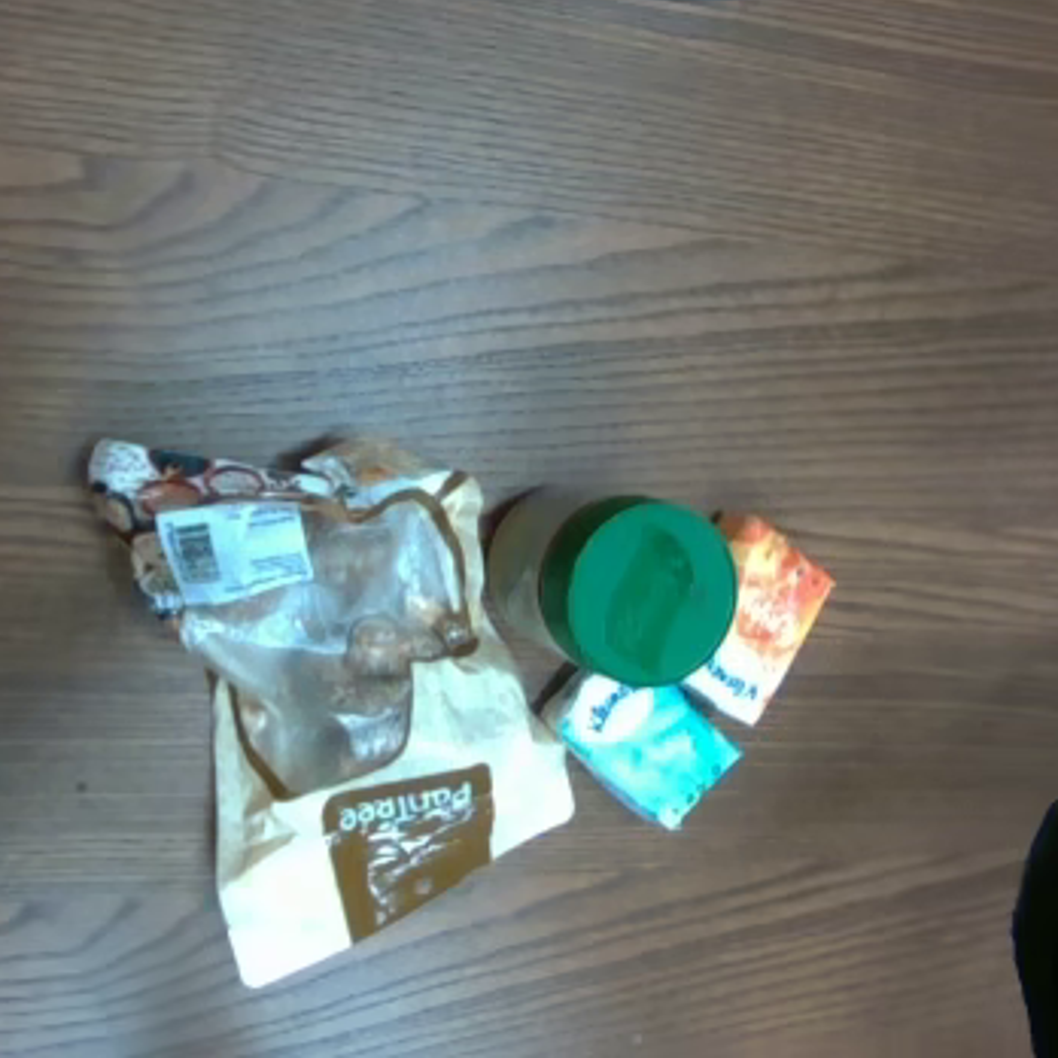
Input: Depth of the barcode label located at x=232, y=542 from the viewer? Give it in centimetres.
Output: 34.6
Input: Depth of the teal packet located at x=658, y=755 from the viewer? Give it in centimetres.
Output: 40.9
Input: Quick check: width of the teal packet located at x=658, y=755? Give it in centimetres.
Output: 4.8
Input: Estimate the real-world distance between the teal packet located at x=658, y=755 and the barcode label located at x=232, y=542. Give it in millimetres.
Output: 199
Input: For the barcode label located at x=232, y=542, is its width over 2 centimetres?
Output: Yes.
